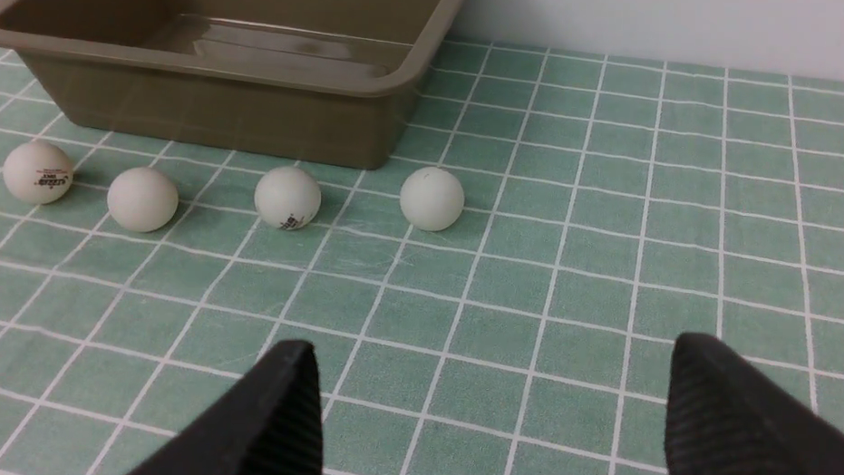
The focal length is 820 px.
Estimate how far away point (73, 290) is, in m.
0.48
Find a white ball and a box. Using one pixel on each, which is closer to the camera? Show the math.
White ball: at (431, 190), depth: about 50.0 cm
Box: at (225, 27), depth: about 71.5 cm
Depths: 50.0 < 71.5
Closer to the camera: white ball
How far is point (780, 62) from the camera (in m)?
0.66
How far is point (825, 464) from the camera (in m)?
0.08
